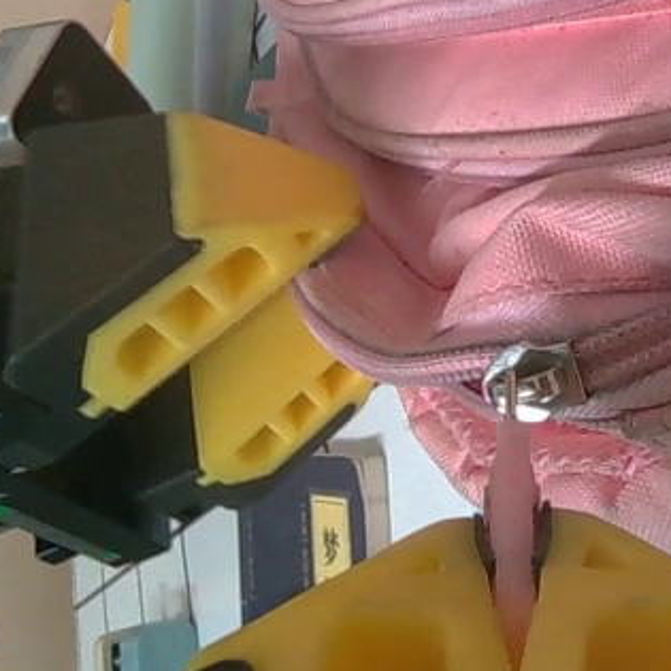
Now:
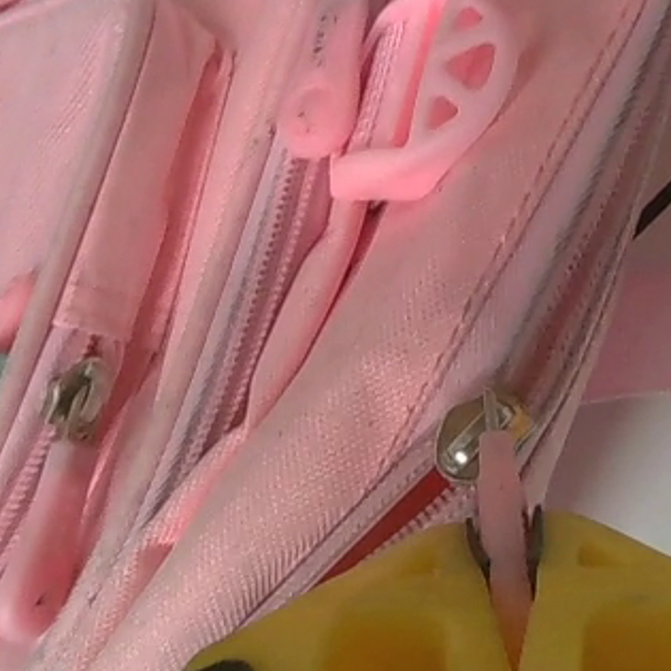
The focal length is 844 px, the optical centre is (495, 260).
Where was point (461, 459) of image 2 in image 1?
moved
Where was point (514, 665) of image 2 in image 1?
on the gripper
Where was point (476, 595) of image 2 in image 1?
on the gripper
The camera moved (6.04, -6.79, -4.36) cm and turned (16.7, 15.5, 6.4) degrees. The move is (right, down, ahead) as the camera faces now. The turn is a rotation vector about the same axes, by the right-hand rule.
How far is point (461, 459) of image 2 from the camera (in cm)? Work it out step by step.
Same point in image 1: it moved, so can't triangulate
Depth by eye ≈ 9.3 cm
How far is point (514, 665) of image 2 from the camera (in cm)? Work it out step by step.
Same point in image 1: it moves with the camera, so can't triangulate
Depth by eye ≈ 6.3 cm
